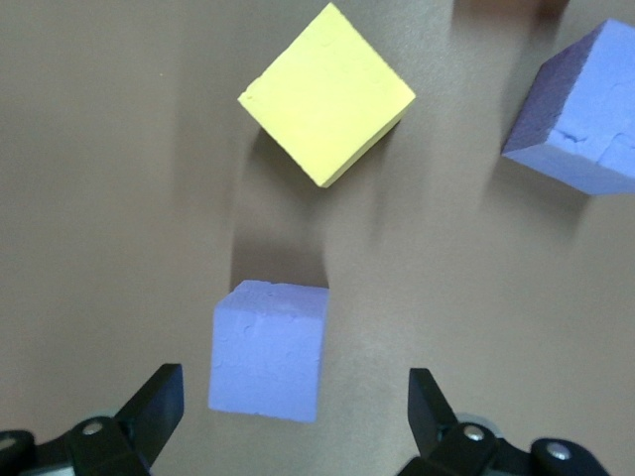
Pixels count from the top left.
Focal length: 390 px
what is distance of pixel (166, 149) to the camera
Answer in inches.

9.9 inches

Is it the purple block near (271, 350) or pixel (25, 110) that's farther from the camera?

Pixel (25, 110)

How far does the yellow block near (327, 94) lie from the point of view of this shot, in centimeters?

18.3 centimeters

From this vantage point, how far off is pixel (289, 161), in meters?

0.247 meters

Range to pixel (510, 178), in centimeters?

23.8 centimeters

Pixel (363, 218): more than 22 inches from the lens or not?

No

